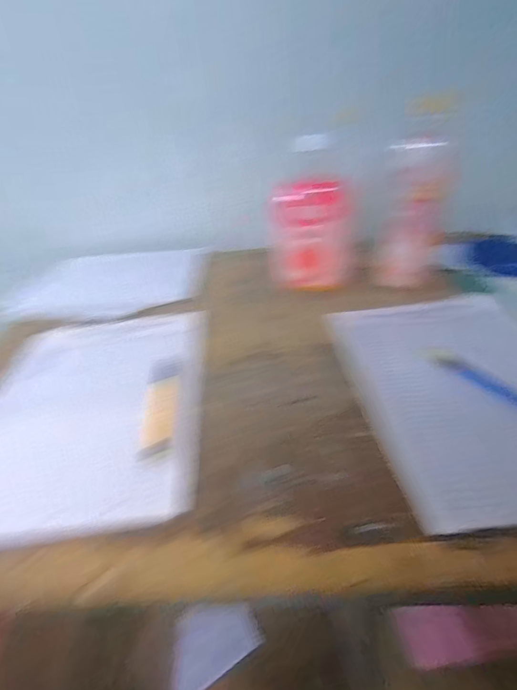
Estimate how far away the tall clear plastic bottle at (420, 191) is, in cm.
45.8
